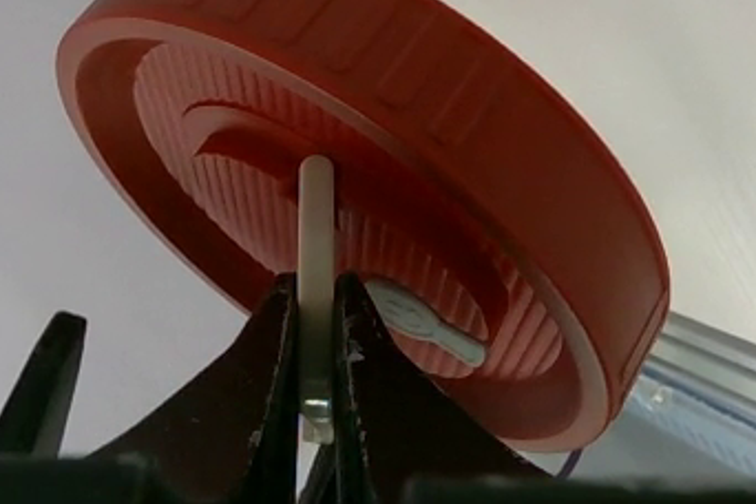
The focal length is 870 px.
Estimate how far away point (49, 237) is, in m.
0.76
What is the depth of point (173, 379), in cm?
83.1
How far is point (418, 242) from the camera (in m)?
0.14
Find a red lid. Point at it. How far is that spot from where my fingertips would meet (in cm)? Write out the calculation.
Where the fingertips would meet: pixel (318, 275), depth ≈ 14.9 cm
Red lid: pixel (244, 51), depth ≈ 11.2 cm
Ahead = object depth − fingertip depth = 11.2 − 14.9 = -3.7 cm
Right of the fingertips ≈ -0.9 cm
Down from the fingertips ≈ -3.4 cm
Distance = √(ahead² + right² + down²) = √((-3.7)² + (-0.9)² + (-3.4)²) = 5.1 cm
